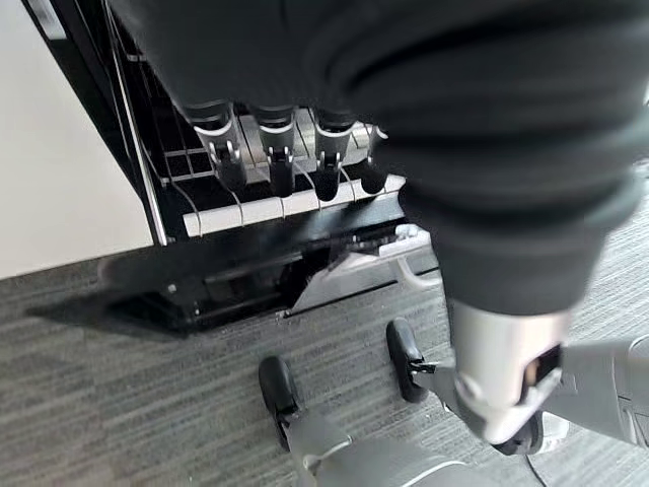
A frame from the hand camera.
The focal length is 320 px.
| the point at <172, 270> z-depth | 18 centimetres |
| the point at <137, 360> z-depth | 66 centimetres |
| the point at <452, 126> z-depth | 6 centimetres |
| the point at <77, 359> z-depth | 64 centimetres |
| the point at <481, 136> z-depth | 6 centimetres |
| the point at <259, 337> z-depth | 72 centimetres |
